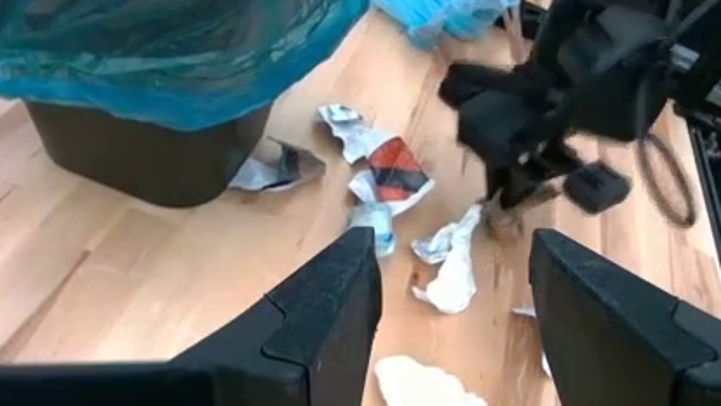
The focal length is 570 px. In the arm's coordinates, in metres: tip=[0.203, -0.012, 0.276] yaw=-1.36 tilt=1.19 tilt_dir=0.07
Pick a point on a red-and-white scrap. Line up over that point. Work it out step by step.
Red-and-white scrap: pixel (394, 169)
Going straight down, the gripper lands: below the picture
Offset right in the picture ~ 0.059 m
Offset up in the picture ~ 0.291 m
Picture right, in the arm's axes = (cos(yaw), sin(yaw)) = (cos(-1.36), sin(-1.36)) = (0.209, -0.978)
Picture up, in the arm's axes = (-sin(yaw), cos(yaw)) = (0.978, 0.209)
Move = offset right * picture right + offset up * picture up = 0.059 * (0.209, -0.978) + 0.291 * (0.978, 0.209) = (0.297, 0.003) m
New position = tip + move = (0.203, -0.012) + (0.297, 0.003) = (0.500, -0.009) m
Length of the move = sqrt(0.297**2 + 0.003**2) = 0.297 m
Lined up to begin with (within 0.02 m)? 0.297 >= 0.02, so no
